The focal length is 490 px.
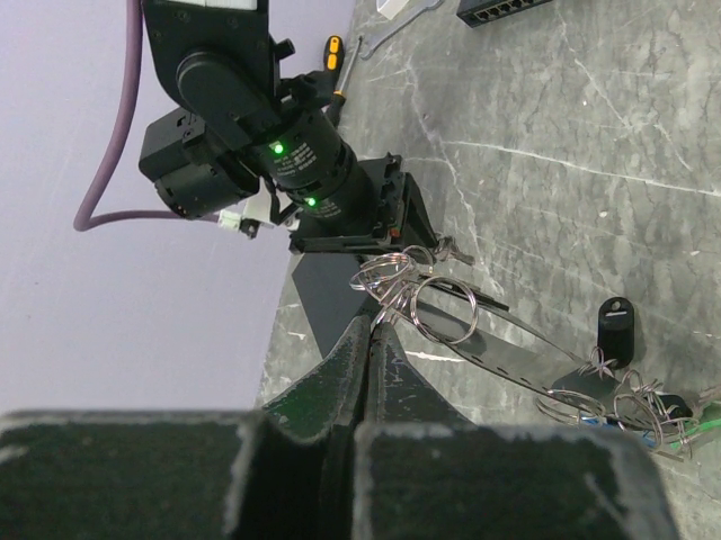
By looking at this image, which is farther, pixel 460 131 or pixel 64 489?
pixel 460 131

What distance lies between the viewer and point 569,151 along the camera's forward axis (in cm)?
36.5

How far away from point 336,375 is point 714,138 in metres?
0.303

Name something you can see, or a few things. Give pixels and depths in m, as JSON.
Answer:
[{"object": "keys", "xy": [650, 410], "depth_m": 0.241}]

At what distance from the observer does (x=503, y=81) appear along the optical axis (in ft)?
1.480

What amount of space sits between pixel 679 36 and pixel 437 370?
0.308 meters

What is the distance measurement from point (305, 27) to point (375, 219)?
1.685 ft

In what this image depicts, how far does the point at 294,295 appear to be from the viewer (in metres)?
0.681

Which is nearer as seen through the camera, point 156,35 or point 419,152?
point 156,35

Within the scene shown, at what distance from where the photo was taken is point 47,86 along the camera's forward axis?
0.571m

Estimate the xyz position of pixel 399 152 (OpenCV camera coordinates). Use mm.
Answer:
(46, -136, 562)

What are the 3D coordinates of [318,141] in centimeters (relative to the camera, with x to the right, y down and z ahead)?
(-2.6, -8.3, 31.5)

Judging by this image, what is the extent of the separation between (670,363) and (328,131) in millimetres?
253

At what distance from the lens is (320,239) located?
1.306ft

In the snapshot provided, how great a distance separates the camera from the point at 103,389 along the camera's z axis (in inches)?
23.44

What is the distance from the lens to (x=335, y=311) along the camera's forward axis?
53.2 cm

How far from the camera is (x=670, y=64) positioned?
1.034 ft

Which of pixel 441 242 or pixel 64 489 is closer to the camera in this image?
pixel 64 489
